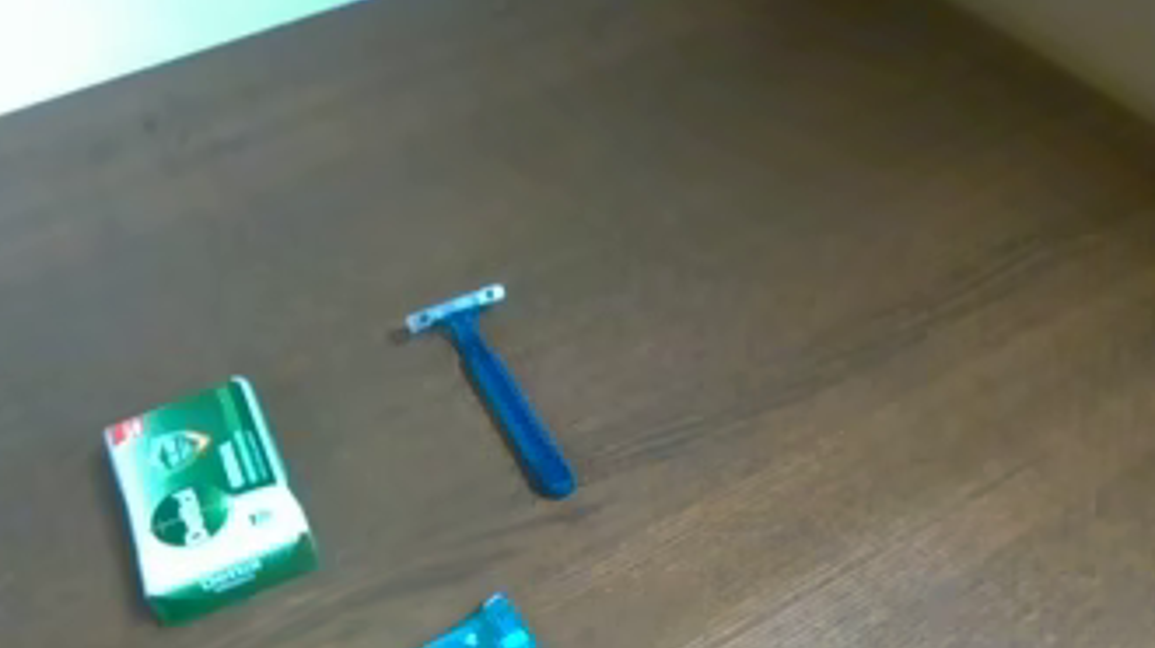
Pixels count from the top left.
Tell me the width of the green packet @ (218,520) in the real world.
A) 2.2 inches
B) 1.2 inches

A)

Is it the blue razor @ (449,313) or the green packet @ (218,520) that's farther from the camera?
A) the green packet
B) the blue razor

B)

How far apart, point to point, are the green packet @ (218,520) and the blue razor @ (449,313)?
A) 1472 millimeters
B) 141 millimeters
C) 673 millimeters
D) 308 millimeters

B)

